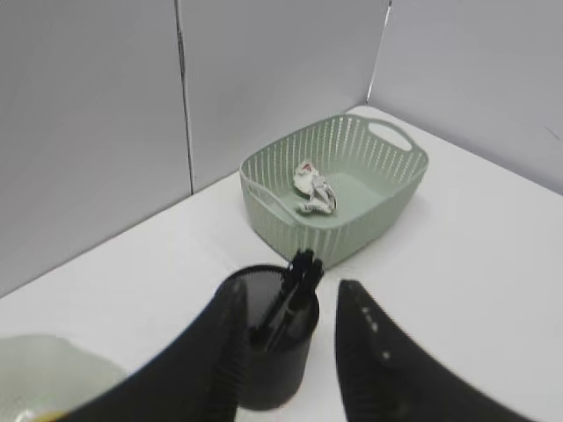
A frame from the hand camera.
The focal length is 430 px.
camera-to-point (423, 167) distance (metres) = 0.50
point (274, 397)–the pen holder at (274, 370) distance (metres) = 0.05
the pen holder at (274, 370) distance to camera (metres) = 0.31
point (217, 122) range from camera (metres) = 0.53
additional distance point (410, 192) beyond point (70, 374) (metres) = 0.15
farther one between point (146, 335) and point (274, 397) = point (146, 335)
